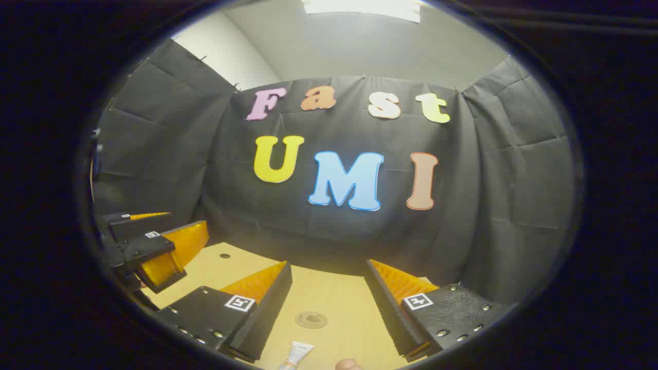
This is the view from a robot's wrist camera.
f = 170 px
- Depth-wise, the surface at [269, 78] or the surface at [327, 174]: which comes first?
- the surface at [327, 174]
- how far apart the surface at [233, 229] and the surface at [256, 99]
- 106.7 centimetres
- Check whether the distance from the camera to the surface at [256, 99] is below 200 centimetres. Write 1 for yes and 0 for no.
- 1
- For the log: distance between the surface at [269, 78] and the surface at [305, 239]?
- 222.6 centimetres
- What's the distance between the surface at [297, 298] and the surface at [371, 143]?
- 81.0 centimetres
- Depth to the surface at [305, 239], please.
- 76.9 centimetres
